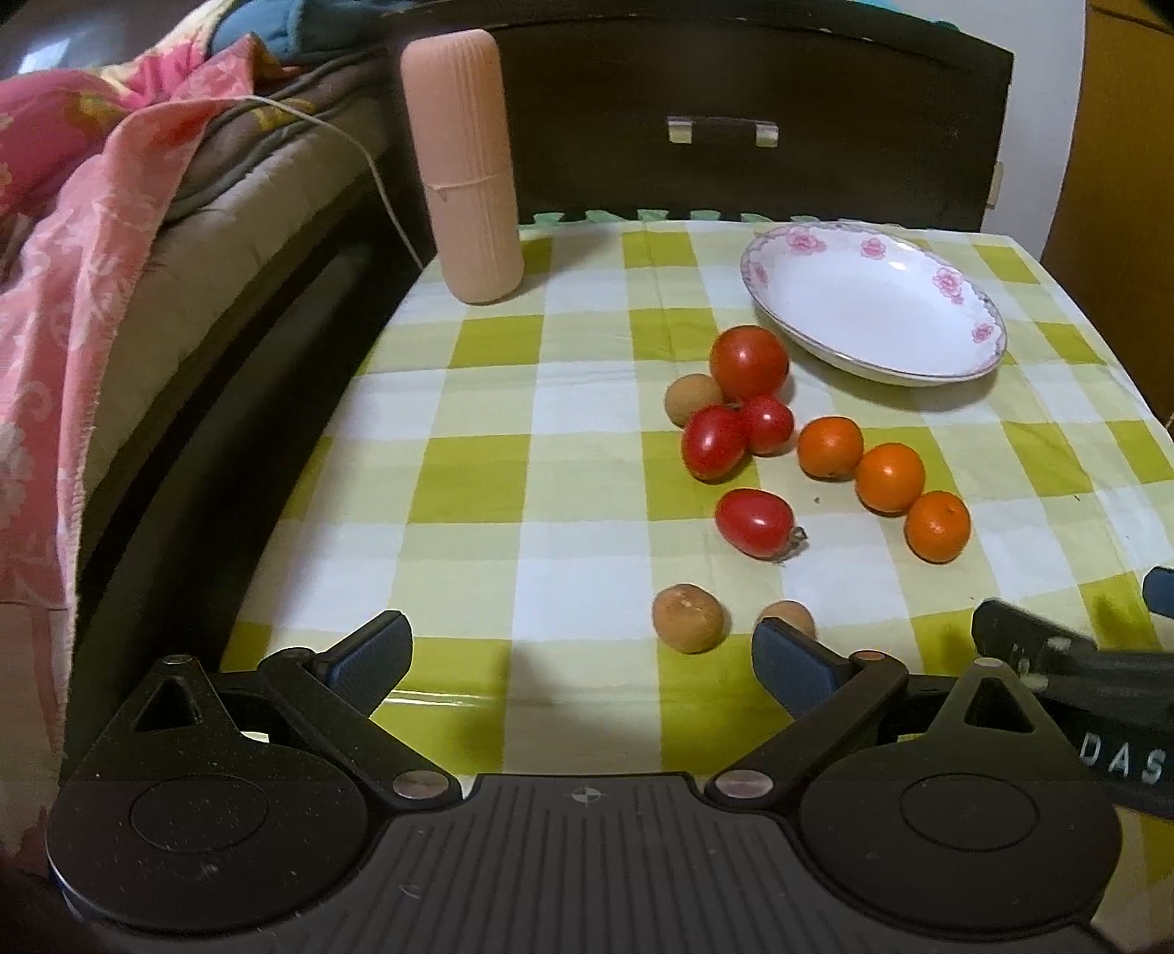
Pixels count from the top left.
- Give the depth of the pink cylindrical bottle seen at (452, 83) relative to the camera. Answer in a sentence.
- Along the camera's viewing axis, the pink cylindrical bottle seen at (452, 83) is 237 mm out.
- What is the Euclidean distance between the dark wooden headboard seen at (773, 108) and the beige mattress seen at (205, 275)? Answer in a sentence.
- The estimated distance from the beige mattress seen at (205, 275) to the dark wooden headboard seen at (773, 108) is 430 mm.
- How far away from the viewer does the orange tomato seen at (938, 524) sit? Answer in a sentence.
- Relative to the camera, the orange tomato seen at (938, 524) sits at a depth of 207 mm.
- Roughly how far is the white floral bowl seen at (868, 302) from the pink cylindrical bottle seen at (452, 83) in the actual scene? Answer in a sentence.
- Measured in 3D, the distance from the white floral bowl seen at (868, 302) to the pink cylindrical bottle seen at (452, 83) is 303 mm.
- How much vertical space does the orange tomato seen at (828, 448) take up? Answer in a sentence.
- In this pose, the height of the orange tomato seen at (828, 448) is 28 mm.
